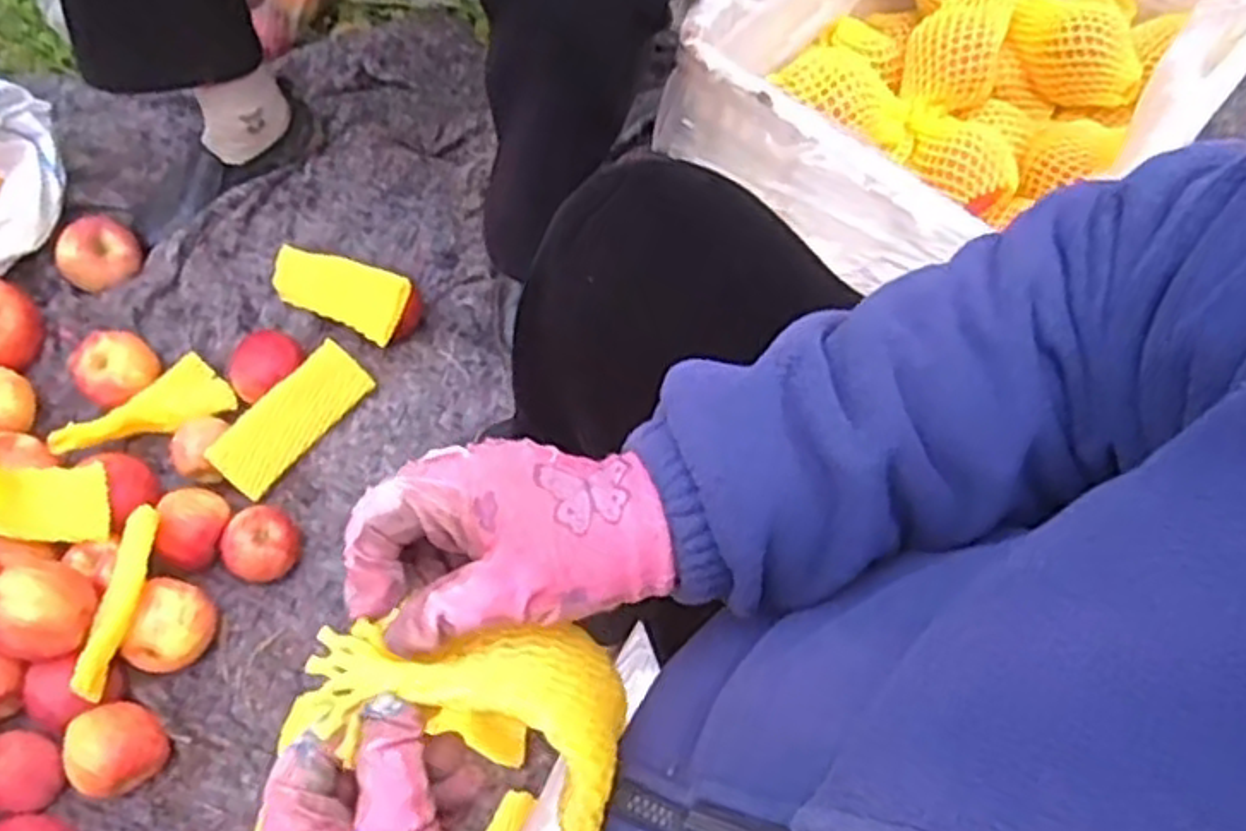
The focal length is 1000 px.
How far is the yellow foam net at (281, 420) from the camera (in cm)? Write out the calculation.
Opposite edges: (225, 480), (352, 357)
True size ≈ 16.2 cm
Size in the image = √((352 − 225)² + (480 − 357)²) = 177 px
Depth = focal length × true size ÷ size in the image = 1000 × 16.2 ÷ 177 = 91.5 cm
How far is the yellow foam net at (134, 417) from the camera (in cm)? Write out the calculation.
Opposite edges: (47, 444), (225, 380)
True size ≈ 17.1 cm
Size in the image = √((225 − 47)² + (444 − 380)²) = 189 px
Depth = focal length × true size ÷ size in the image = 1000 × 17.1 ÷ 189 = 90.5 cm
